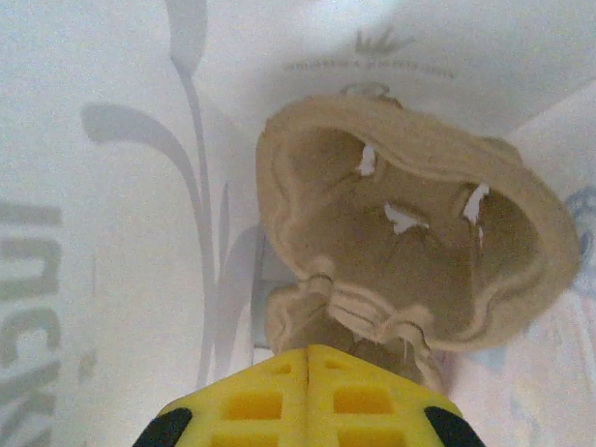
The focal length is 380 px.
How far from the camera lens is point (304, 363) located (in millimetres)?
81

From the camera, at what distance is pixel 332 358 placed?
8.3 centimetres

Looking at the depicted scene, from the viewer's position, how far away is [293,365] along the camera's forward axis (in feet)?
0.264

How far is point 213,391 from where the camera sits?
0.069 metres

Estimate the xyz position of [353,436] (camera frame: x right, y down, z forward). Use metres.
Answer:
(0.009, 0.033, 0.058)

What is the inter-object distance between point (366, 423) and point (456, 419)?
14 mm

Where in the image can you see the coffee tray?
(418, 253)

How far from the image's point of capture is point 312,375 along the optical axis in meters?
0.075

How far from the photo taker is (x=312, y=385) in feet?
0.233

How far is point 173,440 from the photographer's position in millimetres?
55

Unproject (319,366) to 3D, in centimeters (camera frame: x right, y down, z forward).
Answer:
(0.5, 3.0, 8.0)

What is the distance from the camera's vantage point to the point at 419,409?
0.202 ft
